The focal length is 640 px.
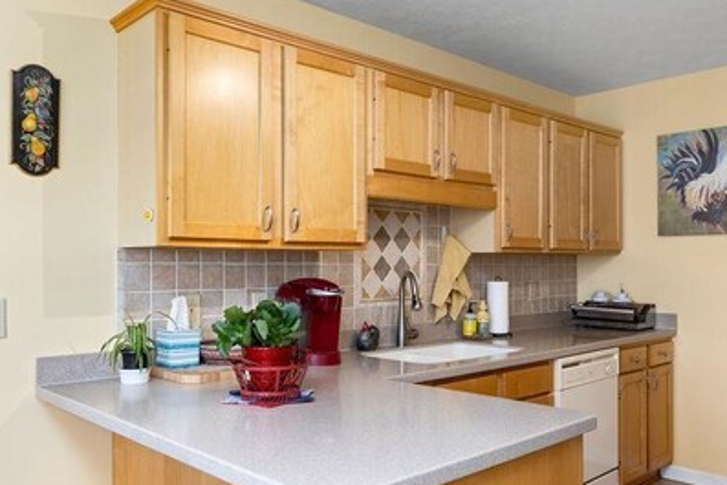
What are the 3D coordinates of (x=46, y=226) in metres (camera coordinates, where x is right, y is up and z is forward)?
(-1.01, 0.05, 2.02)

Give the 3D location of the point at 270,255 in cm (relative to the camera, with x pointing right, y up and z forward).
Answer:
(-39, -6, 265)

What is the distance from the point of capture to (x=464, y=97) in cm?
308

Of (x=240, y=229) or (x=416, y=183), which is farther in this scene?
(x=416, y=183)

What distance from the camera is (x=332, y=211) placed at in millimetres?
2457

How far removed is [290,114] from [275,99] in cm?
8

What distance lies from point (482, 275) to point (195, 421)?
8.07ft

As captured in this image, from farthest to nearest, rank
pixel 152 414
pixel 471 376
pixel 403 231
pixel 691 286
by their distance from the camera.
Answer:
pixel 691 286 > pixel 403 231 > pixel 471 376 > pixel 152 414

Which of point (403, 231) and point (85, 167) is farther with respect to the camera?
point (403, 231)

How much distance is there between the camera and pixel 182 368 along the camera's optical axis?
210 centimetres

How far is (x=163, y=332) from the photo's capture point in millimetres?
2155

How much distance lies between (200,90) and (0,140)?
624 millimetres

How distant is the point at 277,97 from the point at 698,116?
2.78 metres

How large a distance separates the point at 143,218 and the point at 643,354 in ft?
9.41

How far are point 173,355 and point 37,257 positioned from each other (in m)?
0.53

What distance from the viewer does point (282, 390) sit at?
67.9 inches

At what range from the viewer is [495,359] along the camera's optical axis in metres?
2.66

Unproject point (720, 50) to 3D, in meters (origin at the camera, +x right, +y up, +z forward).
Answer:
(1.88, 1.00, 3.53)

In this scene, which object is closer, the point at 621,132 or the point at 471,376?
the point at 471,376

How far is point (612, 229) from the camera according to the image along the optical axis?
4060mm

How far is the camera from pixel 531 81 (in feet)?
13.3

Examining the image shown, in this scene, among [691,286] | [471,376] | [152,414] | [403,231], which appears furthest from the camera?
[691,286]

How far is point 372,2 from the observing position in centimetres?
285
